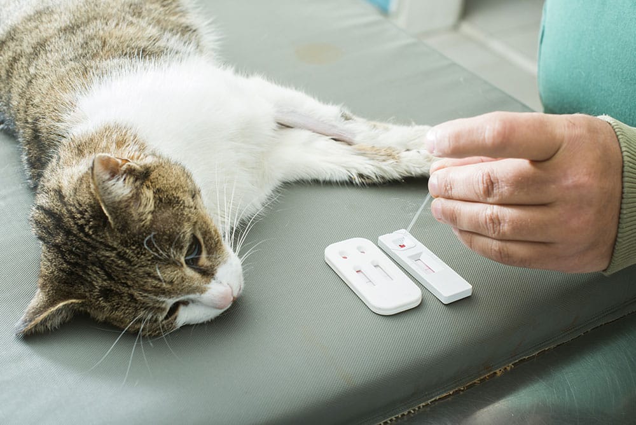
<question>Teleop here, how wide is the white plastic casing near (373,275) so I can set the jaws, in centimeters? Round it. Number only.</question>
<answer>3</answer>
<question>Tell me the distance from the camera to the white plastic casing near (373,275). Answer in centimeters. Round it. Number only.</question>
<answer>45</answer>
